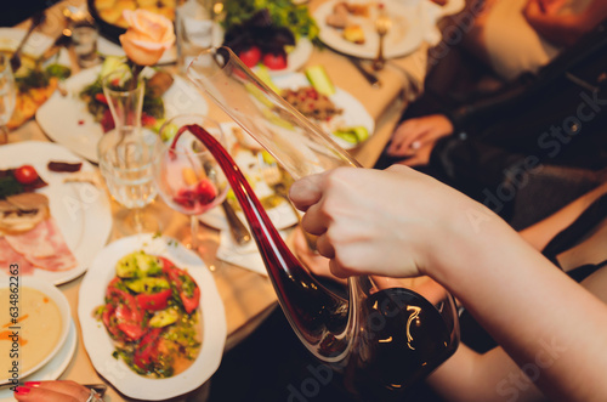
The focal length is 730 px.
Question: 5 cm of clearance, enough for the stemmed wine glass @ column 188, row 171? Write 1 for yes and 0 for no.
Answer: 0

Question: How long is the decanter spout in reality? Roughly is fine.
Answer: 29 cm

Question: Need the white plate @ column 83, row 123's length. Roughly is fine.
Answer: 25 cm

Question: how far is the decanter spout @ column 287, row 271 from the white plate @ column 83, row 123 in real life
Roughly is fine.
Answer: 48 cm

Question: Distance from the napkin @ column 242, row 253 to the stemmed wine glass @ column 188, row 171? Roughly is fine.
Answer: 13 cm

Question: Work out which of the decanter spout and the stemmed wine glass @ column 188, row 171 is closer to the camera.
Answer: the decanter spout

